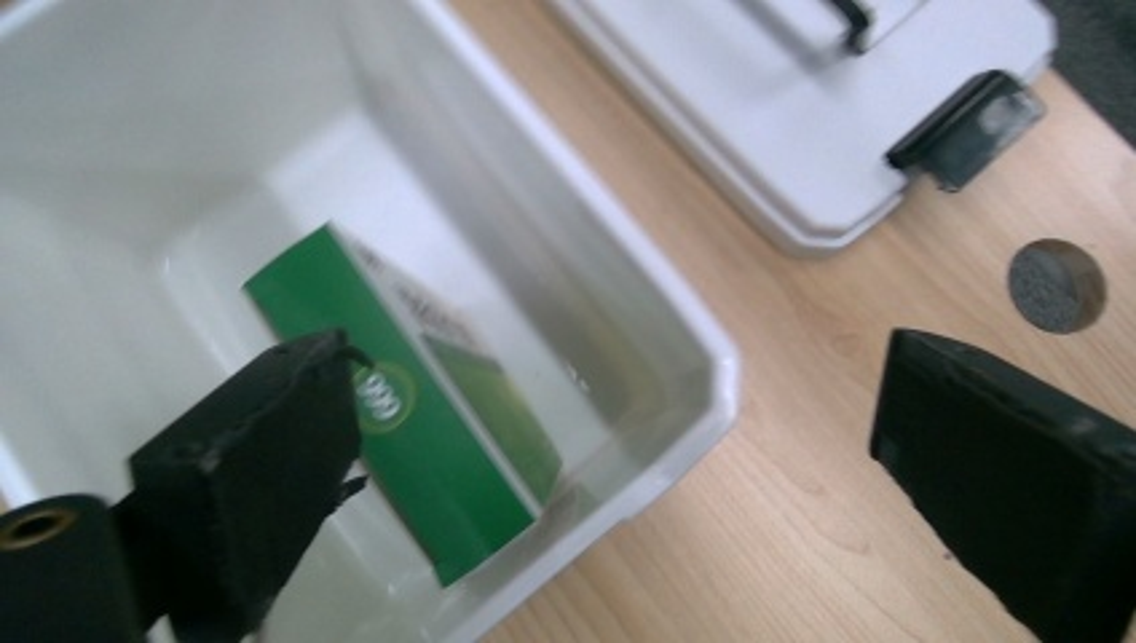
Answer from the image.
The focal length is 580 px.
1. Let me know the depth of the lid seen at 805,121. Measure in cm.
Depth: 27.6 cm.
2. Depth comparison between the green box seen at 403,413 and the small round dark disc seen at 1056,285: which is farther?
It would be the small round dark disc.
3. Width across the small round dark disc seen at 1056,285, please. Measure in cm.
I'd put it at 5.0 cm.
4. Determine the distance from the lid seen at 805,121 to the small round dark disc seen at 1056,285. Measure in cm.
It's about 15.5 cm.
